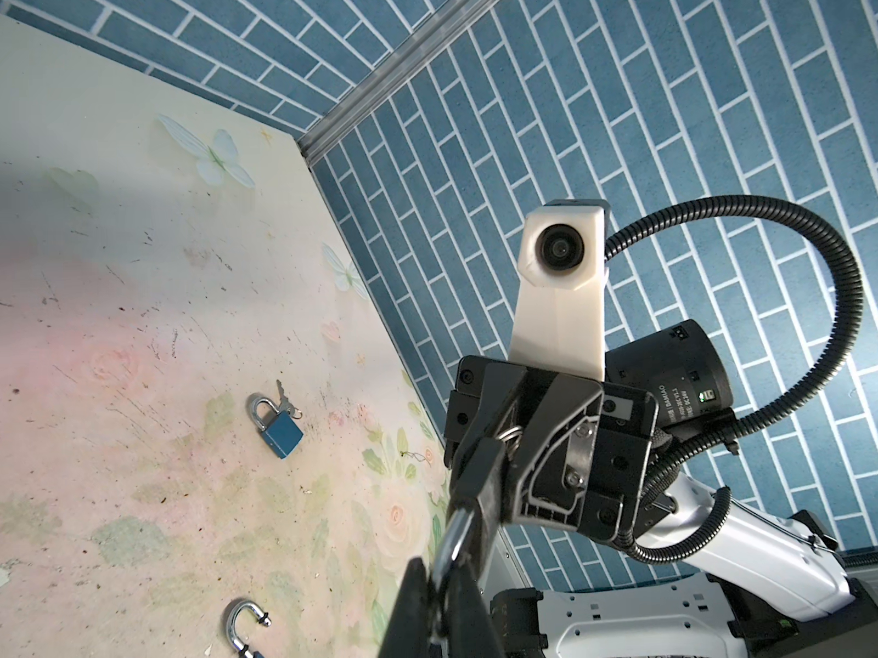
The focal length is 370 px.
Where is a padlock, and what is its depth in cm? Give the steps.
Position in the image: (282, 435)
Edges: (264, 397), (292, 450)
Size in the image = √((292 - 264)² + (450 - 397)²) = 60 px
True size ≈ 6.3 cm
Depth = focal length · true size / size in the image = 370 · 6.3 / 60 = 38.9 cm
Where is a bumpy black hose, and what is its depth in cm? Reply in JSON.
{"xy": [692, 446], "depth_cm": 19.5}
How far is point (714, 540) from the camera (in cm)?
27.1
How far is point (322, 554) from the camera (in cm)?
39.9
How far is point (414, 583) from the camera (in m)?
0.082
